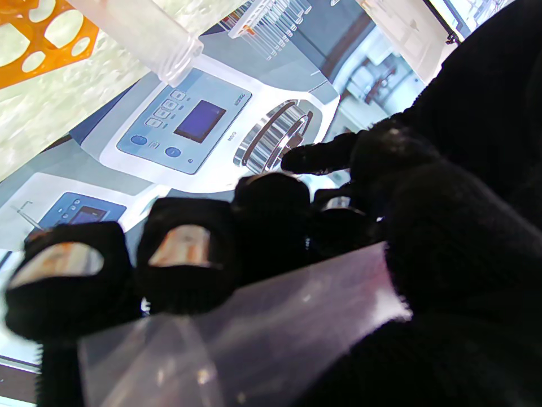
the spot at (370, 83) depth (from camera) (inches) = 47.2
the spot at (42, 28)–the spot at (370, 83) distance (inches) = 47.5
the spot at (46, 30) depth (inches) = 6.4
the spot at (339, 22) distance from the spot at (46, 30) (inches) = 46.9
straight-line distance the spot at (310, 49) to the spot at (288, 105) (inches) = 13.7
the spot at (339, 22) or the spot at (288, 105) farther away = spot at (339, 22)
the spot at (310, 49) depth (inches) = 43.8
